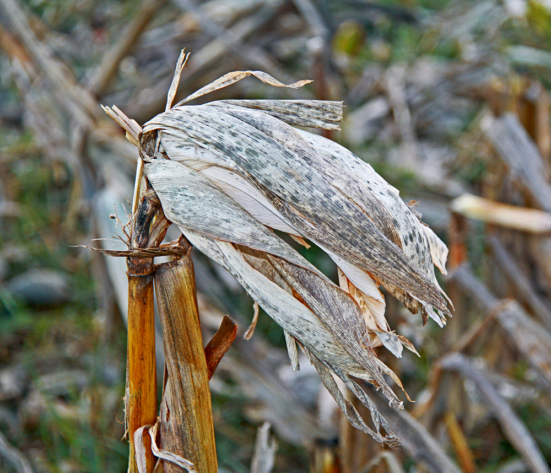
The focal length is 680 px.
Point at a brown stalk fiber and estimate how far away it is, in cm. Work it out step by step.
Pixel: (220, 344)
Edges: (208, 378), (231, 319)
Size in pixels = √((231 − 208)² + (378 − 319)²) = 63 px
Physical size ≈ 4.4 cm
Distance = focal length × physical size / size in pixels = 680 × 4.4 / 63 = 47.5 cm
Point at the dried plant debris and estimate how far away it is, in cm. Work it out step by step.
Pixel: (298, 200)
Edges: (185, 101), (411, 349)
Size in pixels = √((411 − 185)² + (349 − 101)²) = 336 px
Physical size ≈ 21.2 cm
Distance = focal length × physical size / size in pixels = 680 × 21.2 / 336 = 42.9 cm
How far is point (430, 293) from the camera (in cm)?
42.8
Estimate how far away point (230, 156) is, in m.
0.421
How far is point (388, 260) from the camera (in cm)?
42.0
